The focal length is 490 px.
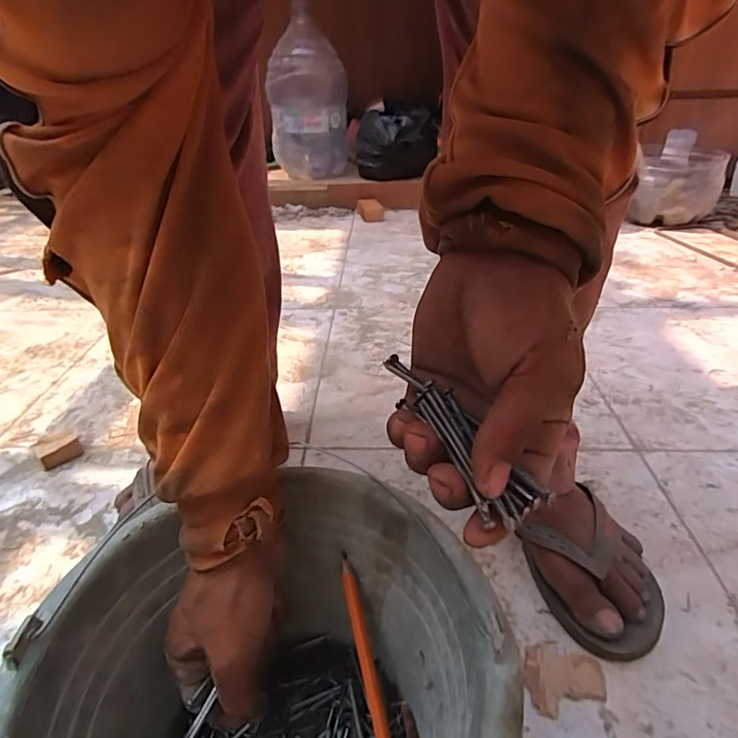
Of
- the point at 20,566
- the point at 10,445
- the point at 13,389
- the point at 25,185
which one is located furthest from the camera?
the point at 13,389

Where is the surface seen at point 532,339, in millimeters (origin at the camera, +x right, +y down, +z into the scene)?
(65, -12, 194)

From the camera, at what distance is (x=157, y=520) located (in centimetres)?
31.0

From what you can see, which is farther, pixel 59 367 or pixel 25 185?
pixel 59 367

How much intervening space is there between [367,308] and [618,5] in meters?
0.759

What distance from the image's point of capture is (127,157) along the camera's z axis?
220 millimetres

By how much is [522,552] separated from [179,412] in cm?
35.5

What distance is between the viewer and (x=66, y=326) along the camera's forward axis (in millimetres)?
931

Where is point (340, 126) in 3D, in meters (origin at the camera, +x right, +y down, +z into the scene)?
(-0.090, -0.773, 1.563)

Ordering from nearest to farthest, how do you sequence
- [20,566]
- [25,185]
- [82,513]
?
[25,185] → [20,566] → [82,513]

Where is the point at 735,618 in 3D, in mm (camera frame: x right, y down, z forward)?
(307, 209, 410)

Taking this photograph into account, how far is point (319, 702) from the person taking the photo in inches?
13.93

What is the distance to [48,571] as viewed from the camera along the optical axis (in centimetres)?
46.5

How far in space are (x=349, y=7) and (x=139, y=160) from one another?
6.224ft

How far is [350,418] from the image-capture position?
646 millimetres

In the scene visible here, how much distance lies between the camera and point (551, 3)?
0.209 m

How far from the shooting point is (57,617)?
255 mm

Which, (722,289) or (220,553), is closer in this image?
(220,553)

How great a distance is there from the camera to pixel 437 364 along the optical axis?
9.42 inches

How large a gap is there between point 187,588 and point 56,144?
9.28 inches

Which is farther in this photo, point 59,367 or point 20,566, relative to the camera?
point 59,367

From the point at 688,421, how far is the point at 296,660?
55.5 centimetres

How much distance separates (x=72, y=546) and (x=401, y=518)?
372mm
